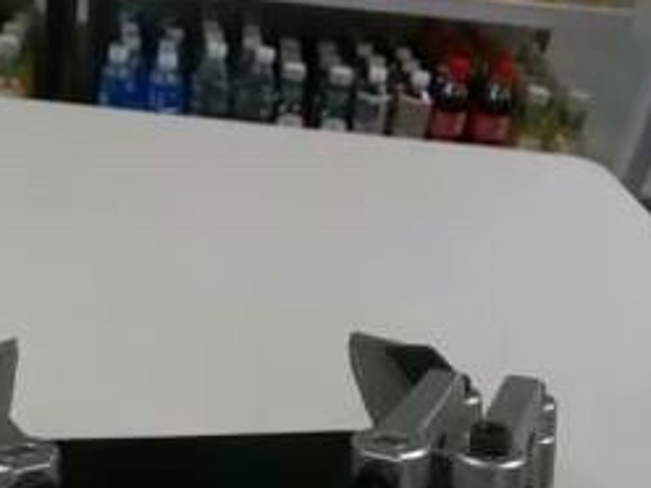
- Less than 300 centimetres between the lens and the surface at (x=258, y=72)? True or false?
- true
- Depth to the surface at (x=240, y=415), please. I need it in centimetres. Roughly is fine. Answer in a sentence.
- In camera coordinates, the surface at (x=240, y=415) has a depth of 39 centimetres.
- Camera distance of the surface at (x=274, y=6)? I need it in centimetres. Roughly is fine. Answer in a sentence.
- The camera sees the surface at (x=274, y=6) at a depth of 163 centimetres.
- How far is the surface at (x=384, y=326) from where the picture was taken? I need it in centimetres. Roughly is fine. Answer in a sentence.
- The surface at (x=384, y=326) appears at a camera distance of 47 centimetres.
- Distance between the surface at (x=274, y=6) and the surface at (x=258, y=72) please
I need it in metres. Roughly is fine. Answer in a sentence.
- The direct distance between the surface at (x=274, y=6) and the surface at (x=258, y=72) works out to 0.25 metres.
